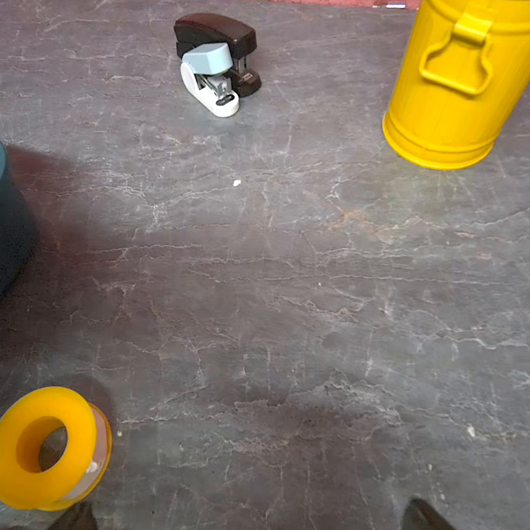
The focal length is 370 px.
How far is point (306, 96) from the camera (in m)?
0.35
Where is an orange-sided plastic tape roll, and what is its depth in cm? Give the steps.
Pixel: (31, 488)
Edge pixels: (1, 418), (93, 488)
Size in the image = sqrt((93 - 1)**2 + (488 - 418)**2) = 116 px
True size ~ 6.3 cm
Depth = focal length * true size / size in the image = 370 * 6.3 / 116 = 20.1 cm
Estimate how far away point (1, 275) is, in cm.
24.8
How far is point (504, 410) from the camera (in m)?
0.21
